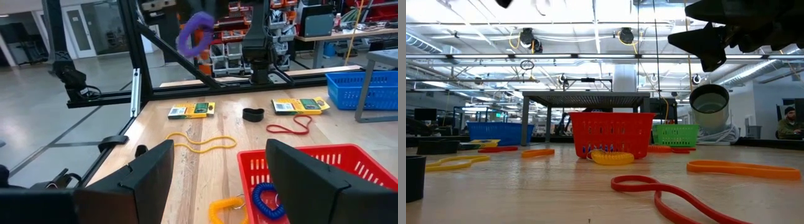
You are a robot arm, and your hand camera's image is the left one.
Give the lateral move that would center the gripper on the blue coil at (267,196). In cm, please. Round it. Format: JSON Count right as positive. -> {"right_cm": 8}
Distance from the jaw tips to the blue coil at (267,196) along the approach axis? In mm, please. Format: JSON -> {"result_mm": 113}
